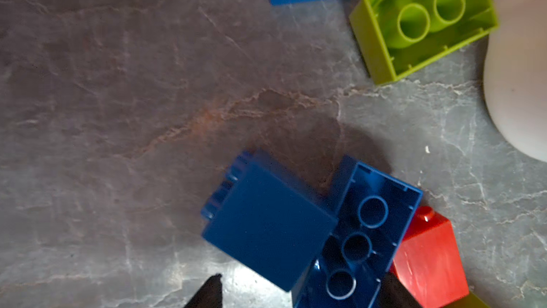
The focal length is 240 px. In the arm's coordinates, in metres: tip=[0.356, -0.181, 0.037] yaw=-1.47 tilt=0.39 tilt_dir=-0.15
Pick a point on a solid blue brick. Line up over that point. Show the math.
Solid blue brick: at (269, 225)
Spot straight below the gripper: (297, 278)
Gap right in the picture ≈ -0.012 m
Gap up in the picture ≈ 0.025 m
Picture right, in the arm's axes = (cos(yaw), sin(yaw)) = (cos(-1.47), sin(-1.47)) = (0.101, -0.995)
Picture up, in the arm's axes = (-sin(yaw), cos(yaw)) = (0.995, 0.101)
Move = gap right * picture right + gap up * picture up = -0.012 * (0.101, -0.995) + 0.025 * (0.995, 0.101) = (0.024, 0.014) m
Target = tip + move = (0.356, -0.181) + (0.024, 0.014) = (0.380, -0.167) m
Distance to move = sqrt(0.024^2 + 0.014^2) = 0.028 m
Lined up to begin with (within 0.02 m)? 0.028 >= 0.02, so no
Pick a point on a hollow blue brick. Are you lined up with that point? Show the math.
Hollow blue brick: at (362, 253)
Spot straight below the gripper: (297, 278)
Gap right in the picture ≈ 0.028 m
Gap up in the picture ≈ 0.007 m
Picture right, in the arm's axes = (cos(yaw), sin(yaw)) = (cos(-1.47), sin(-1.47)) = (0.101, -0.995)
Picture up, in the arm's axes = (-sin(yaw), cos(yaw)) = (0.995, 0.101)
Move = gap right * picture right + gap up * picture up = 0.028 * (0.101, -0.995) + 0.007 * (0.995, 0.101) = (0.010, -0.027) m
Target = tip + move = (0.356, -0.181) + (0.010, -0.027) = (0.366, -0.208) m
Distance to move = sqrt(0.010^2 + (-0.027)^2) = 0.029 m
Lined up (within 0.02 m)? 0.029 >= 0.02, so no
